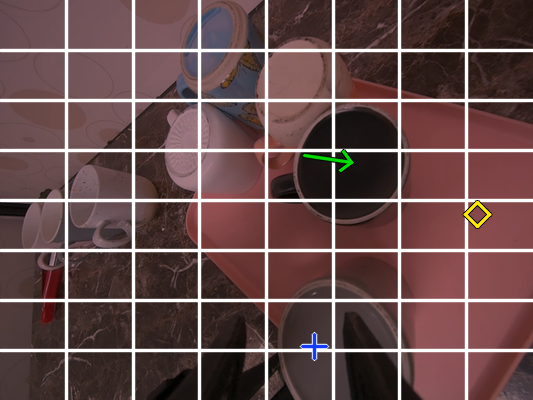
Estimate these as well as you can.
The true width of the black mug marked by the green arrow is 3.0 inches.
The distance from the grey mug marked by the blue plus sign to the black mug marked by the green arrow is 4.3 inches.
